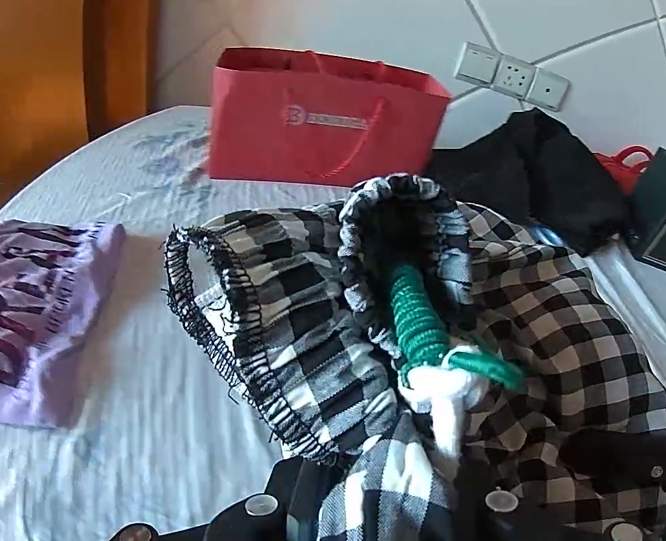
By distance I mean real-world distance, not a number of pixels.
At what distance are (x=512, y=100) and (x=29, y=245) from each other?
90.0 centimetres

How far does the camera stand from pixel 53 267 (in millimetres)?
322

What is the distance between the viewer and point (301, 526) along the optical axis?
0.244ft

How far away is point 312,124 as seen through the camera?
487mm

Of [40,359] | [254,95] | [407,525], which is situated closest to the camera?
[407,525]

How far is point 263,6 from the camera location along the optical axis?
0.707m

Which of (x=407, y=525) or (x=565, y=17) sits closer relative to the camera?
(x=407, y=525)

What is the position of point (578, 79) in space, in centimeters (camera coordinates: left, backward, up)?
(-52.7, -75.5, 44.6)

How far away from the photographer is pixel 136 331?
0.316 m

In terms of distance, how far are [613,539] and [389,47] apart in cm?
87.2

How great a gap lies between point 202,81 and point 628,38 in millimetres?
938

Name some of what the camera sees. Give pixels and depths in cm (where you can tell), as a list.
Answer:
- red paper bag [324, 117]: 48.1 cm
- black garment [539, 174]: 54.2 cm
- bed [41, 468]: 21.6 cm
- green cord [416, 318]
- black-and-white checked shorts [563, 337]

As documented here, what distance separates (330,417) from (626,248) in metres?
0.686

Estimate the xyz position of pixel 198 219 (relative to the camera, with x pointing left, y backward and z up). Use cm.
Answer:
(14.4, -43.5, 5.7)

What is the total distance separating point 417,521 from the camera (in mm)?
69

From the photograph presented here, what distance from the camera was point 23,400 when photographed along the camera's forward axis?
0.249m

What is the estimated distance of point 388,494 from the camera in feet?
0.244

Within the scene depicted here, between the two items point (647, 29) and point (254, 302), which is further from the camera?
point (647, 29)
